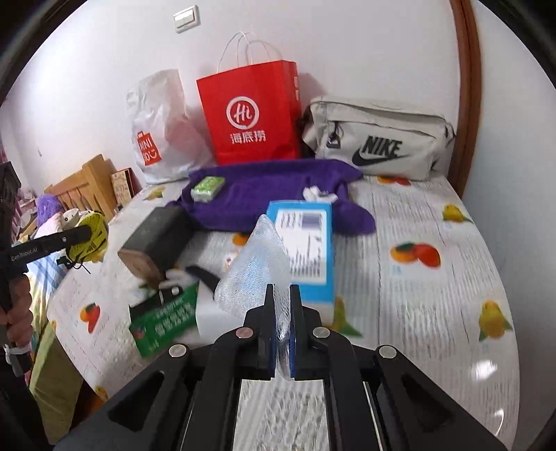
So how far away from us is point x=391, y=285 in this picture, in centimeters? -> ~25cm
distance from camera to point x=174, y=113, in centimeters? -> ~44cm
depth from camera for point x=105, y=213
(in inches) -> ~34in
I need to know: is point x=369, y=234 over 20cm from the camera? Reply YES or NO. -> YES
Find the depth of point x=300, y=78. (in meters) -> ~0.46m
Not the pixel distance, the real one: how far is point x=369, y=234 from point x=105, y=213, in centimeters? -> ~122cm
